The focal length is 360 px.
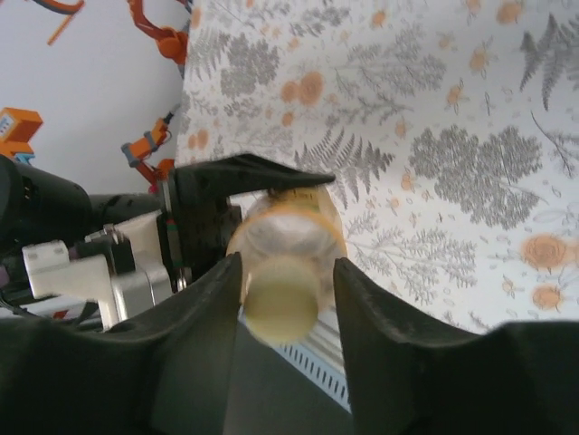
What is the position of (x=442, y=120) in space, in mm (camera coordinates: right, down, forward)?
(153, -97, 356)

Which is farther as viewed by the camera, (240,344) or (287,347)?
(240,344)

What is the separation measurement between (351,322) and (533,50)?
32.0 centimetres

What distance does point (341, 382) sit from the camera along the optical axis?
1.503 feet

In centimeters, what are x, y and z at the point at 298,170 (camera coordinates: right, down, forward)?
(0.5, -3.4, 27.0)

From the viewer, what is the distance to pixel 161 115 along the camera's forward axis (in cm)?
78.9

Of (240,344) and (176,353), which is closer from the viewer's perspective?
(176,353)

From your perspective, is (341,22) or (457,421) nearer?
(457,421)

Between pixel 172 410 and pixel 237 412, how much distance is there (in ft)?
2.11

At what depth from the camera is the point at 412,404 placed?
0.06 meters

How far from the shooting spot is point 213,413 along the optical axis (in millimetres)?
99

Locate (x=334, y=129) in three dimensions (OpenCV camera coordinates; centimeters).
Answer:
(5.5, -11.1, 45.6)

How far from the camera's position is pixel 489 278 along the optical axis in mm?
330

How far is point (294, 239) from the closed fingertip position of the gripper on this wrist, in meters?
0.02

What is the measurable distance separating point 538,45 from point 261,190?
268 millimetres

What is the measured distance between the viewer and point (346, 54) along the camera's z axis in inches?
17.24

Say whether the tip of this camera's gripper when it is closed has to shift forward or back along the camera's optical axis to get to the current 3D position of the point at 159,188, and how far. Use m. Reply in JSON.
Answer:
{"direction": "forward", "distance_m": 0.063}

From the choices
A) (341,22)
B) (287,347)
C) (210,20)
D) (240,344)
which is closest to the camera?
(341,22)

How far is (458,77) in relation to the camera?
1.130 ft

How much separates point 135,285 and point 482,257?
1.004 ft

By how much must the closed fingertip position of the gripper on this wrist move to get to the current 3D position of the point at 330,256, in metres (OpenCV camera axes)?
(0.020, -0.001, 0.016)

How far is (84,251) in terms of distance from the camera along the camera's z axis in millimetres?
154

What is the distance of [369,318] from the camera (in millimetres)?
83

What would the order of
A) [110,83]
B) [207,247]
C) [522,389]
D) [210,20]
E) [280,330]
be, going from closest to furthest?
1. [522,389]
2. [280,330]
3. [207,247]
4. [210,20]
5. [110,83]

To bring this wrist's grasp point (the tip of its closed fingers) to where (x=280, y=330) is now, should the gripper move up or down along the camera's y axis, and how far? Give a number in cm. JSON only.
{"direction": "down", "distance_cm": 2.5}

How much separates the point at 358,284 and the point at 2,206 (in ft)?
0.60

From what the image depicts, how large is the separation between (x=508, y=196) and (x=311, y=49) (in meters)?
0.31
